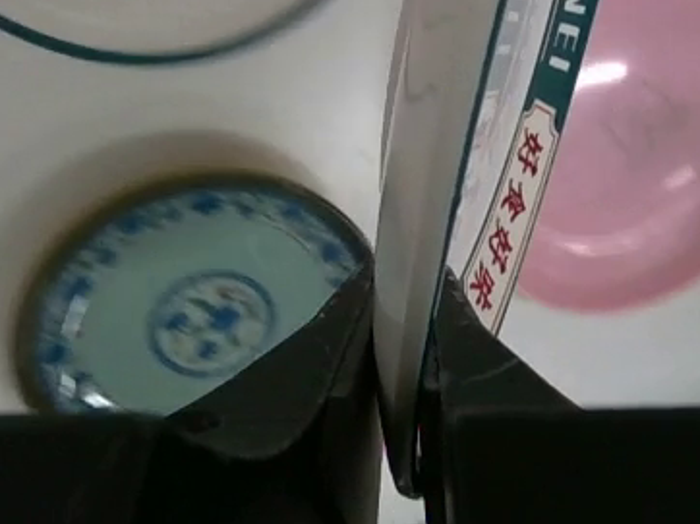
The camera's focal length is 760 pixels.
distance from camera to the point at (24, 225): 30.0cm
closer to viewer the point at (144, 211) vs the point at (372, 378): the point at (372, 378)
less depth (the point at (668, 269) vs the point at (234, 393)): the point at (234, 393)
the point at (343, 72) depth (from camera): 31.1cm
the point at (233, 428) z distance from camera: 7.3cm
